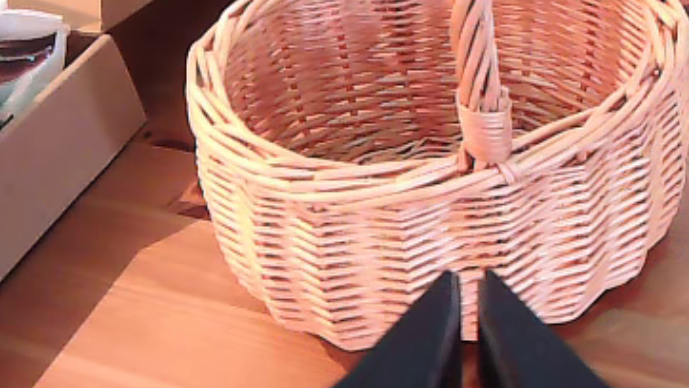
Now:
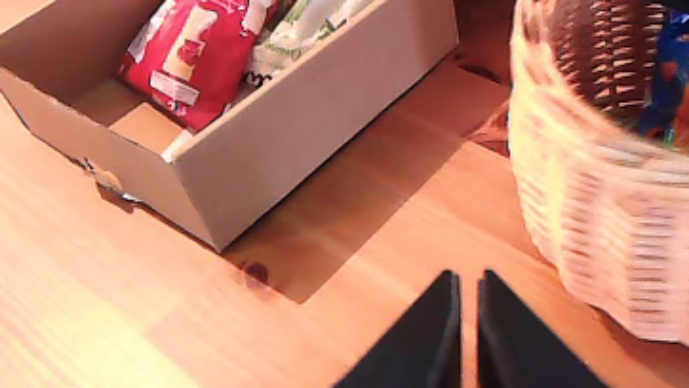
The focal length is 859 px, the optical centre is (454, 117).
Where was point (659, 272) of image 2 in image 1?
[350, 278]
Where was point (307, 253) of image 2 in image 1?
[7, 365]
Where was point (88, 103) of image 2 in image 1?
out of view
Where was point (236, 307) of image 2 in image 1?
out of view
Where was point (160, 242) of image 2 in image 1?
out of view
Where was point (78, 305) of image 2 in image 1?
out of view
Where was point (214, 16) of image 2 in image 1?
out of view
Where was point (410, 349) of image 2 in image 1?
on the gripper
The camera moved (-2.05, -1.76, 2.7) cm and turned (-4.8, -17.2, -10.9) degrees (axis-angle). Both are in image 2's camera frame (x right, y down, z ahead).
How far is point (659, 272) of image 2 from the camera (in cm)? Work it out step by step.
Same point in image 1: (350, 278)
Lens distortion: small
With the camera's turn undone = (350, 278) rotated by (4.8, 17.2, 10.9) degrees = (587, 207)
Shift in x = 587 - 659 = -72 px
Pixels from centre = 587 - 454 = 133 px
Depth = (focal length * move right - pixels from centre * move ahead) / shift = (859 * (-2.05) - 133 * 2.7) / (-72) = (-1760.95 - 359.1) / (-72) = -2120.05 / (-72) = 29.4 cm
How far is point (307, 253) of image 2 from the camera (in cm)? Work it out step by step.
Same point in image 1: (7, 365)
Lens distortion: small
With the camera's turn undone = (7, 365) rotated by (4.8, 17.2, 10.9) degrees = (275, 212)
Shift in y = 212 - 253 = -41 px
Pixels from centre = 212 - 117 = 95 px
Depth = (focal length * move down - pixels from centre * move ahead) / shift = (859 * (-1.76) - 95 * 2.7) / (-41) = (-1511.84 - 256.5) / (-41) = -1768.34 / (-41) = 43.1 cm
